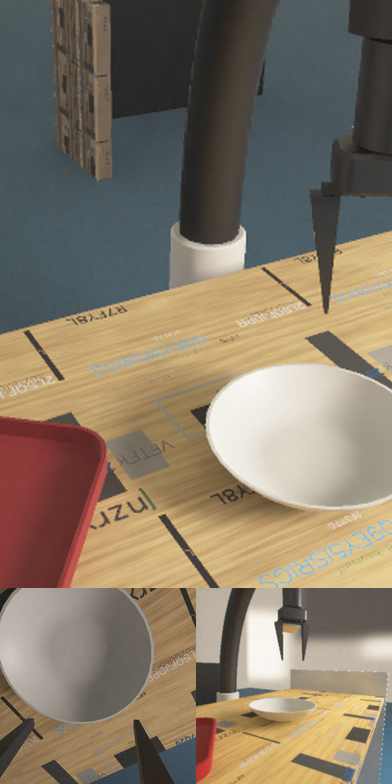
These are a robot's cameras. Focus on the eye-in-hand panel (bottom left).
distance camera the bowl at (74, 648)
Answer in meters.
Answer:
0.247
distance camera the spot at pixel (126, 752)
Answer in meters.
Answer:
0.320
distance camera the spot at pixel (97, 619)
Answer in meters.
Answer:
0.229
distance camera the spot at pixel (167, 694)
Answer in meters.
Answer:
0.269
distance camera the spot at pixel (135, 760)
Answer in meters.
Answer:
0.327
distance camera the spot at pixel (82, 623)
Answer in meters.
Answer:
0.233
